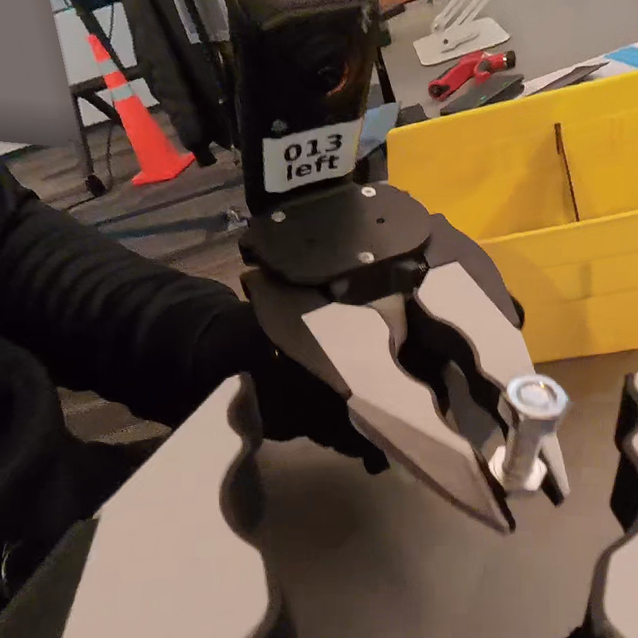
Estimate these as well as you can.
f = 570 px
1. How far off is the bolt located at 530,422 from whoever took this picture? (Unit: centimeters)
Its depth is about 13.9cm.
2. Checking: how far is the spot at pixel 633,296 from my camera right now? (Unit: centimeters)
It's 30.7cm away.
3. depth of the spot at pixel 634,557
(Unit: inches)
Its depth is about 2.7in.
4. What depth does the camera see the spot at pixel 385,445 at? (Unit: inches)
Depth: 7.0in.
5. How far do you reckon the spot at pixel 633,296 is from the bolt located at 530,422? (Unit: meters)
Straight line: 0.215m.
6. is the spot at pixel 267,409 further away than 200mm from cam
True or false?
True.
